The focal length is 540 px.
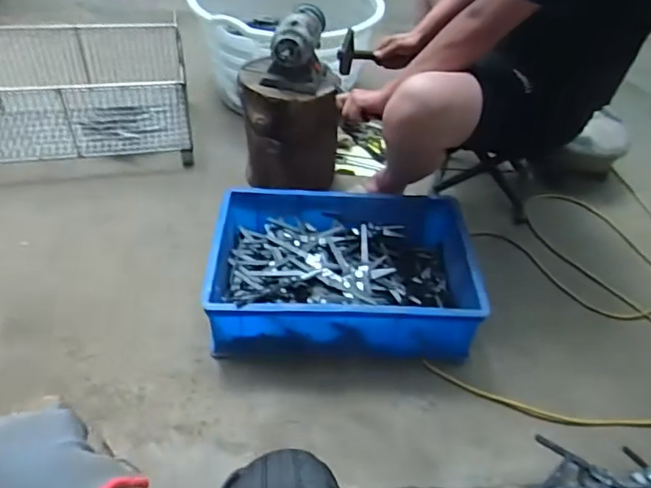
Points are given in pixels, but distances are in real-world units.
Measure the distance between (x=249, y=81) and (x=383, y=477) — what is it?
872 mm

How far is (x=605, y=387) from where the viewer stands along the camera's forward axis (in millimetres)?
1056

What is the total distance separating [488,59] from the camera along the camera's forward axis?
1.31 meters

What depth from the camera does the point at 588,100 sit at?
1120 millimetres

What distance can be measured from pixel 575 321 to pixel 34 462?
103.3 centimetres

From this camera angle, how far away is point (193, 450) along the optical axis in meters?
0.91

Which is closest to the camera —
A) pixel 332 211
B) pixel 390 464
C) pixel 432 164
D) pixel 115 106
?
pixel 390 464

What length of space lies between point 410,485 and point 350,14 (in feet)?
4.49

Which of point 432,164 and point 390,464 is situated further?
point 432,164

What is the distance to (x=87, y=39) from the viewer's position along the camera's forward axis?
5.186 ft

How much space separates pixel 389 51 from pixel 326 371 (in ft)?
2.48

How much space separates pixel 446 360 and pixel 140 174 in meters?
0.94

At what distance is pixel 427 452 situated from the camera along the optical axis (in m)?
0.91

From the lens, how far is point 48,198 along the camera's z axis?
4.524ft

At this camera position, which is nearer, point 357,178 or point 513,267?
point 513,267

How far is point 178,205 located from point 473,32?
795 mm

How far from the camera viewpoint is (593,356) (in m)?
1.07

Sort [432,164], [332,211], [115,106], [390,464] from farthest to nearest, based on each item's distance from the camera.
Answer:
[115,106] → [332,211] → [432,164] → [390,464]

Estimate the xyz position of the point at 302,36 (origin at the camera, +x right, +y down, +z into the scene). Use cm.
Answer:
(-4.9, -44.8, 115.5)

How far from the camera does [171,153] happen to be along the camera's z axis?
4.815ft

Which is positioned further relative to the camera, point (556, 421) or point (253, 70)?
point (253, 70)

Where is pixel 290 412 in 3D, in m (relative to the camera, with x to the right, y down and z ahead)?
(-0.060, 0.296, 0.958)

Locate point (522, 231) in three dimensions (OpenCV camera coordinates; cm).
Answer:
(47.9, -3.0, 129.1)
